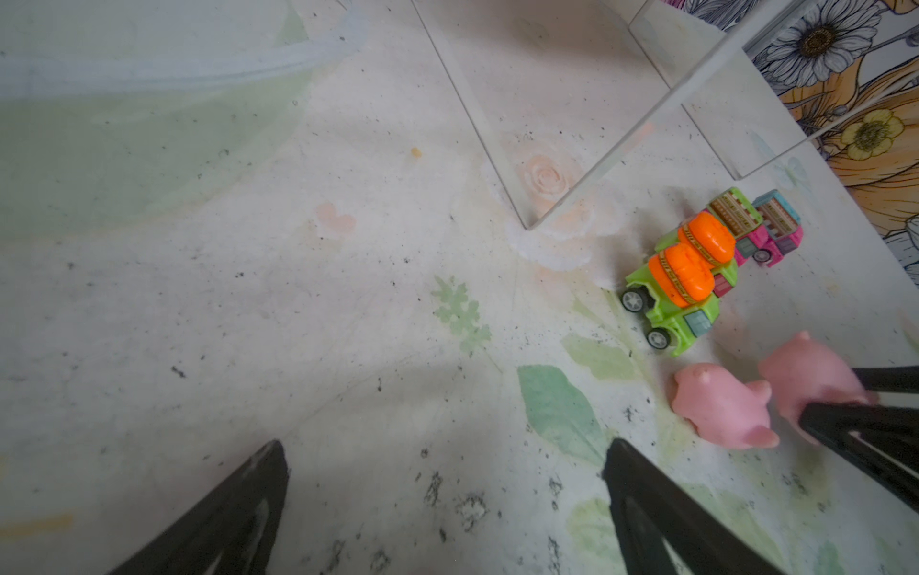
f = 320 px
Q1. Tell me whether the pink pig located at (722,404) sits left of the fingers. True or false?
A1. False

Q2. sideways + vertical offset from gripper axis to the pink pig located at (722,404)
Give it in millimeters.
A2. right 134, down 33

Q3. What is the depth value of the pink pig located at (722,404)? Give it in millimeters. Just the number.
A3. 156

